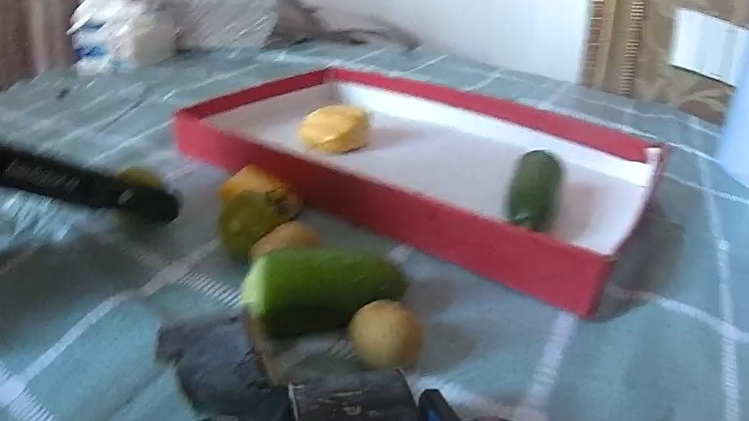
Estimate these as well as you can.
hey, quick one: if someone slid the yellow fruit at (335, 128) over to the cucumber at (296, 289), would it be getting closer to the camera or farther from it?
Closer
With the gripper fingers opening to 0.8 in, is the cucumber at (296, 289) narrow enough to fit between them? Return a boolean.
False
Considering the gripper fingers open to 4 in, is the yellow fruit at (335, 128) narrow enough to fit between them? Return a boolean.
True
